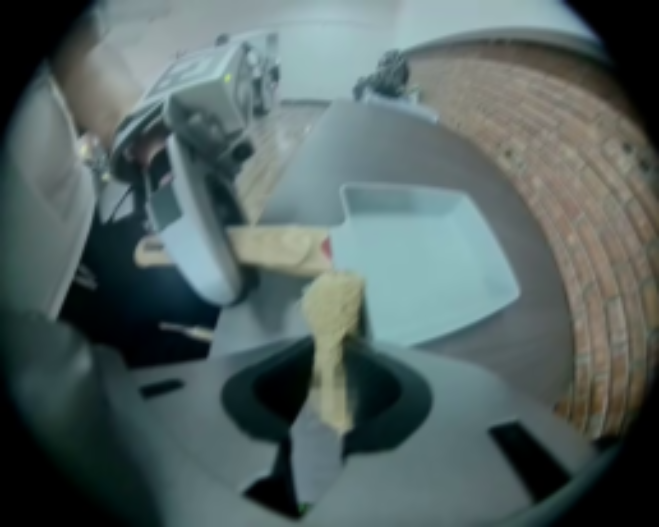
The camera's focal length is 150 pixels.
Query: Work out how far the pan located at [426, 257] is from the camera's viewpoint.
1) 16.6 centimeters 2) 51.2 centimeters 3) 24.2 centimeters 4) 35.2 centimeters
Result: 1)
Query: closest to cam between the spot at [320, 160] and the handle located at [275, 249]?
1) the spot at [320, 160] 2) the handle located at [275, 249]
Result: 2)
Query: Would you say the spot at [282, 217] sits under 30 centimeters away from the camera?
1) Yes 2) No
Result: 1)
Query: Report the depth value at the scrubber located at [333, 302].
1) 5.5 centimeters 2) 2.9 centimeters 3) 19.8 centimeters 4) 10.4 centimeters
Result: 4)
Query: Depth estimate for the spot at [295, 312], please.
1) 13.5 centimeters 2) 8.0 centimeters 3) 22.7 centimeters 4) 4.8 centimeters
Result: 1)
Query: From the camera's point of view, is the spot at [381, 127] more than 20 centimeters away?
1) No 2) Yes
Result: 2)
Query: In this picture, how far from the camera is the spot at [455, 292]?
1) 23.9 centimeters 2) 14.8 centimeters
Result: 2)
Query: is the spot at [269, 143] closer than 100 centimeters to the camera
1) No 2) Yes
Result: 1)
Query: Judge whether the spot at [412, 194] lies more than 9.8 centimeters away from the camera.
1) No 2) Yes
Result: 2)
